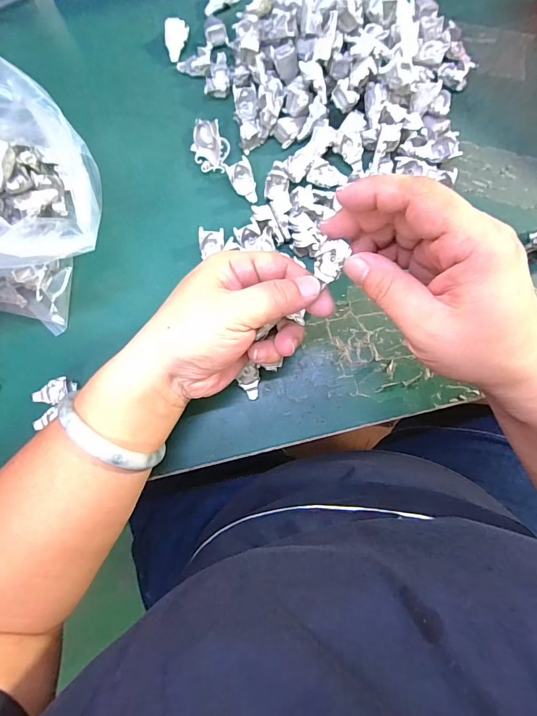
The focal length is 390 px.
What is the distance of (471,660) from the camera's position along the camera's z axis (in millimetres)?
145

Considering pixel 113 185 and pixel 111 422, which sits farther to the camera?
pixel 113 185

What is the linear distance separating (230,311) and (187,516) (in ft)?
0.876

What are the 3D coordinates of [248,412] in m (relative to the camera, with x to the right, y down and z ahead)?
(-0.014, 0.039, 0.279)

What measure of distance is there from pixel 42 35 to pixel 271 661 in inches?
18.89

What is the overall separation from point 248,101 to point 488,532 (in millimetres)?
342

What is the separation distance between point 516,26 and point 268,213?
0.264m

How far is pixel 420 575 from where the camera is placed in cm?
17.7

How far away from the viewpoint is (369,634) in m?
0.160

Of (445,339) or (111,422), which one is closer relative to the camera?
(445,339)

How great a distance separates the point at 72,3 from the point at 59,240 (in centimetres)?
27.0

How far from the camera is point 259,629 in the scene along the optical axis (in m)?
0.158

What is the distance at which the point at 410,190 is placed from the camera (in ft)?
0.560

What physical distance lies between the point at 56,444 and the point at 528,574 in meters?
0.239

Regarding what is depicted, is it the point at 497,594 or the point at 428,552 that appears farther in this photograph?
the point at 428,552

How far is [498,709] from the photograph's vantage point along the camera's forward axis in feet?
0.434

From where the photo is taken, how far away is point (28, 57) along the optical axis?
335 millimetres

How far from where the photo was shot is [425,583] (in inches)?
6.78

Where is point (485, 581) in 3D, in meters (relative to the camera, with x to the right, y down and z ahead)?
(0.093, 0.096, 0.169)

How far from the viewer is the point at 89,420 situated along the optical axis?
0.699 ft

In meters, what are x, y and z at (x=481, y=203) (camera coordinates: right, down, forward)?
(0.162, -0.118, 0.299)

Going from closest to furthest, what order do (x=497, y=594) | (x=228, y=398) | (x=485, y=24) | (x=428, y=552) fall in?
(x=497, y=594) → (x=428, y=552) → (x=228, y=398) → (x=485, y=24)

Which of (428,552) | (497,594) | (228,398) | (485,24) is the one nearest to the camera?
(497,594)
